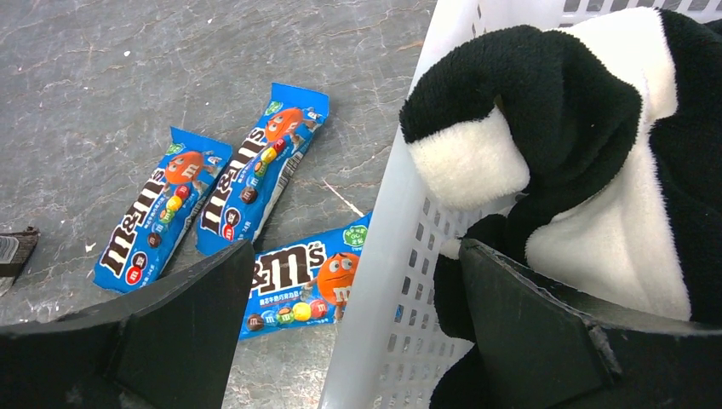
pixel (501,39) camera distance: 120 mm
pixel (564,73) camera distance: 126 mm
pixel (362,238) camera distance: 222 mm
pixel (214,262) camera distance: 113 mm
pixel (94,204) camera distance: 317 mm
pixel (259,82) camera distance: 308 mm
